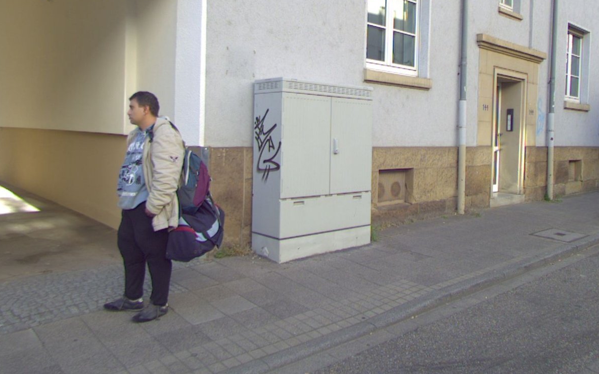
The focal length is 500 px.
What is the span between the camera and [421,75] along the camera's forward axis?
7.33m

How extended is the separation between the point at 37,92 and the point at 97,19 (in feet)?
10.3

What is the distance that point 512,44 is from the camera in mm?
8896

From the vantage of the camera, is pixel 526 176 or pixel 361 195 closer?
pixel 361 195

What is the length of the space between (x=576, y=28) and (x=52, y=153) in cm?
1157

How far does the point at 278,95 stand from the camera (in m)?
5.14

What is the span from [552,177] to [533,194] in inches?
32.9

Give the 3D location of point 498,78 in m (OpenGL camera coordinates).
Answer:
(4.04, 2.11, -9.83)

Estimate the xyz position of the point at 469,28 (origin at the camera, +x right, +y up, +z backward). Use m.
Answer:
(2.81, 2.51, -7.95)

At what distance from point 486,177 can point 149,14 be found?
6.16 m

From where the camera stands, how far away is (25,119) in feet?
32.5

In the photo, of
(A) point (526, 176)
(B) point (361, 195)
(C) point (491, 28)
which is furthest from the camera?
(A) point (526, 176)

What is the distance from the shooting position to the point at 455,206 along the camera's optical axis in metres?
8.23

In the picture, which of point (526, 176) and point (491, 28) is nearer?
point (491, 28)

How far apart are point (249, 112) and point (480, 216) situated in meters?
4.39

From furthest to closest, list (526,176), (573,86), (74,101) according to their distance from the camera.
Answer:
(573,86) → (526,176) → (74,101)

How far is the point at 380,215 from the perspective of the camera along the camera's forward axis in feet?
23.0

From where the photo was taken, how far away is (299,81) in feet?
16.9

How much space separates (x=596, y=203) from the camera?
982 centimetres

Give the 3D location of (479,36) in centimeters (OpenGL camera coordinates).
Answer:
(312, 249, -832)

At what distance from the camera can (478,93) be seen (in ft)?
27.9

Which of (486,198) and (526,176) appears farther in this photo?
(526,176)

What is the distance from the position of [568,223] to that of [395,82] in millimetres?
3508
